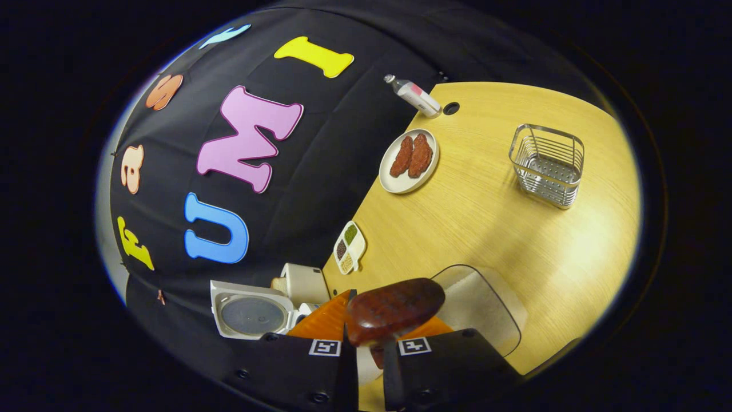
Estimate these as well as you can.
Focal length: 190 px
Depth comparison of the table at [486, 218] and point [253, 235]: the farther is point [253, 235].
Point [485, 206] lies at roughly 28.4 cm from the camera.
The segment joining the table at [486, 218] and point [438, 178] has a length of 16.6 cm.
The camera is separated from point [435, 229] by 36.6 cm.
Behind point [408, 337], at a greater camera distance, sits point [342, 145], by 54.6 cm.
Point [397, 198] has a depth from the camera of 50.1 cm.
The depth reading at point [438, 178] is 40.1 cm.
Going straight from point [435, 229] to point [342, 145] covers 46.2 cm.
